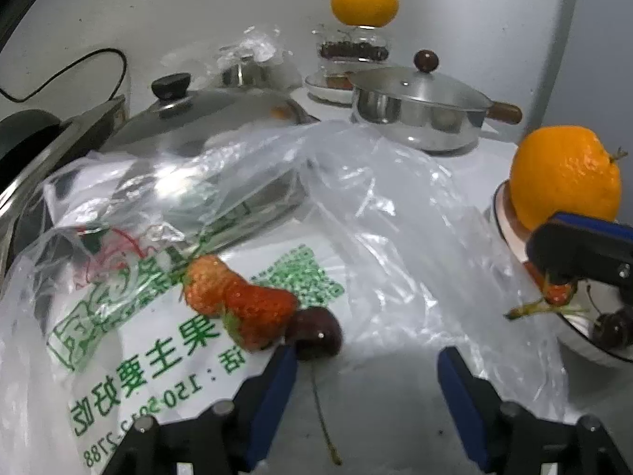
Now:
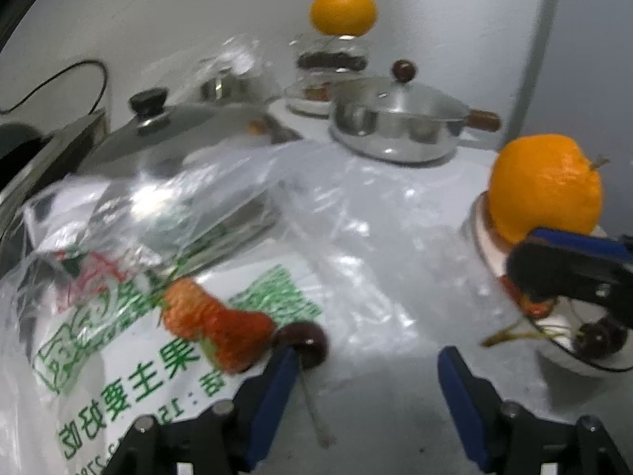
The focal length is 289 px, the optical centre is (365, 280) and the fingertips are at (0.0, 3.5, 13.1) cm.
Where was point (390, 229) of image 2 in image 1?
[416, 209]
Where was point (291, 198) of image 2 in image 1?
[318, 176]
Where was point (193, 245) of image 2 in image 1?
[217, 223]
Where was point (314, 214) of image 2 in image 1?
[342, 192]
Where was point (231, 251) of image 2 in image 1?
[256, 230]
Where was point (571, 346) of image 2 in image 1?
[589, 334]
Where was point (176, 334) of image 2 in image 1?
[197, 310]
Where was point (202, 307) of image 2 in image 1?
[225, 283]
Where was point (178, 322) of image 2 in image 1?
[199, 297]
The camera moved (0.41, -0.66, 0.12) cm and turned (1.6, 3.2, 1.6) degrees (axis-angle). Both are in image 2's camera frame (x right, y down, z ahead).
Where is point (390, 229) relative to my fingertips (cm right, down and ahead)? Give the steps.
Same point in image 1: (416, 209)
Lens distortion: too large to triangulate
Depth by eye ≈ 13.1 cm
Right of the camera = (x - centre x) · depth / focal length = (390 - 365) · 13.1 / 289 = 1.1 cm
Down from the camera = (y - centre y) · depth / focal length = (229 - 280) · 13.1 / 289 = -2.3 cm
Offset = (right, down, depth) - fingertips = (1.1, -2.3, 13.1) - (0.0, 3.5, 13.1) = (1.1, -5.8, 0.0) cm
Between the fingers? no
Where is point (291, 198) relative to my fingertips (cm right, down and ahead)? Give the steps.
Same point in image 1: (318, 176)
Lens distortion: too large to triangulate
Depth by eye ≈ 13.5 cm
Right of the camera ≈ -3.7 cm
Down from the camera ≈ -4.0 cm
Offset = (right, down, depth) - fingertips = (-3.7, -4.0, 13.5) - (0.0, 3.5, 13.1) = (-3.7, -7.5, 0.4) cm
Between the fingers? no
